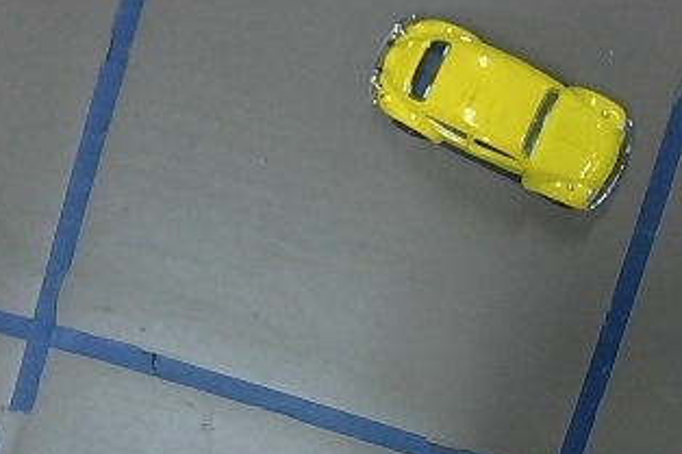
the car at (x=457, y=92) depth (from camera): 41cm
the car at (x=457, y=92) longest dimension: 11cm
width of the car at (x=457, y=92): 4cm
